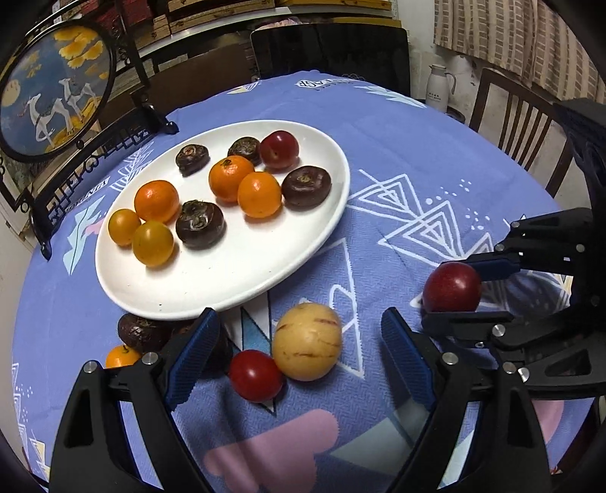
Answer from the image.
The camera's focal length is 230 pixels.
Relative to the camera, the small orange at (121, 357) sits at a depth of 102 millimetres.
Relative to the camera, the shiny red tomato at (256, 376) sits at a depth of 102 millimetres.
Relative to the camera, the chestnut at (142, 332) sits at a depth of 114 millimetres.
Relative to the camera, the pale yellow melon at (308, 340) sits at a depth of 97 millimetres.
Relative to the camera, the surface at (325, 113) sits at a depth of 320 millimetres.
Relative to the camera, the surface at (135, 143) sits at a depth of 386 millimetres.
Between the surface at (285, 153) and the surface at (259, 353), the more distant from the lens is the surface at (285, 153).
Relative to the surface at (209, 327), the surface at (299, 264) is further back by 27 millimetres.
